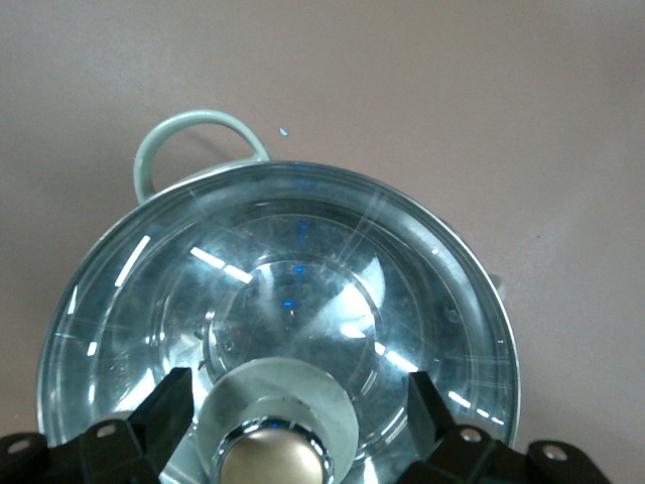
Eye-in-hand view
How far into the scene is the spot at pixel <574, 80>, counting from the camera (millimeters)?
Looks like 327 mm.

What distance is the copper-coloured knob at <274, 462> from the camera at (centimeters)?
14.1 cm from the camera.

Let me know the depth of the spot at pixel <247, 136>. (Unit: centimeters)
Somewhere near 20.2 cm.

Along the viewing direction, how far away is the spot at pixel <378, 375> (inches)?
About 12.1 in from the camera.

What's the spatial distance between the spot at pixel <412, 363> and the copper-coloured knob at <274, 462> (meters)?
Close to 0.171 m.

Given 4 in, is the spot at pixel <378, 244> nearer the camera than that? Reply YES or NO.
NO

